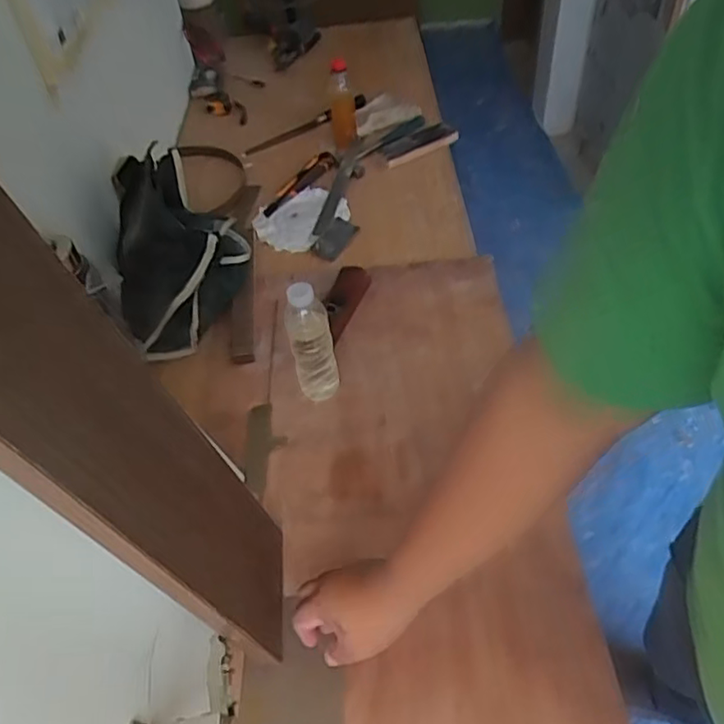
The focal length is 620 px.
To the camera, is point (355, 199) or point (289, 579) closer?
point (289, 579)

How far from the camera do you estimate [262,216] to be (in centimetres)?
118.9

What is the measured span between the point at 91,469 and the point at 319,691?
1.197 ft

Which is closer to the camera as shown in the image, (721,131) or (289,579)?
(721,131)

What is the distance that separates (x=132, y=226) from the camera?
3.022 ft

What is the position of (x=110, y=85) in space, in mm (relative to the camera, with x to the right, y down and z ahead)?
(-422, -464, 1048)

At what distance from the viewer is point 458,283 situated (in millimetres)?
1022

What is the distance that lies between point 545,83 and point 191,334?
5.897 feet

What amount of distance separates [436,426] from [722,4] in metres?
0.66

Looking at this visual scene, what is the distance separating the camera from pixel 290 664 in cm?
64.0

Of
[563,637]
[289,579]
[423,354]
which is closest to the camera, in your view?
[563,637]

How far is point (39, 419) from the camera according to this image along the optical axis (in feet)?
1.25

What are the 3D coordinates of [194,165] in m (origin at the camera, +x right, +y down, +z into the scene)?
(-0.357, -0.420, 1.336)

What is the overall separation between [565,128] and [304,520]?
2.00 m

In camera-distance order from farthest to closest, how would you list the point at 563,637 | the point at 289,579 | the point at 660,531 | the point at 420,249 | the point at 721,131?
the point at 660,531 > the point at 420,249 > the point at 289,579 > the point at 563,637 > the point at 721,131

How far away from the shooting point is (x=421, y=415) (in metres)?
0.85

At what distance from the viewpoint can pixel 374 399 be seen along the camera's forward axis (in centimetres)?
87.1

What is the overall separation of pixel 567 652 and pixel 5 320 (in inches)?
23.38

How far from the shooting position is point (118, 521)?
0.43 m

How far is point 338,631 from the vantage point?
1.829ft

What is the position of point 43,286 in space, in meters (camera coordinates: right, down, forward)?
(-0.208, -0.049, 0.407)

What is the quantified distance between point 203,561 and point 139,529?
9.9cm

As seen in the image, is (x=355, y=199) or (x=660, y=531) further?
(x=660, y=531)
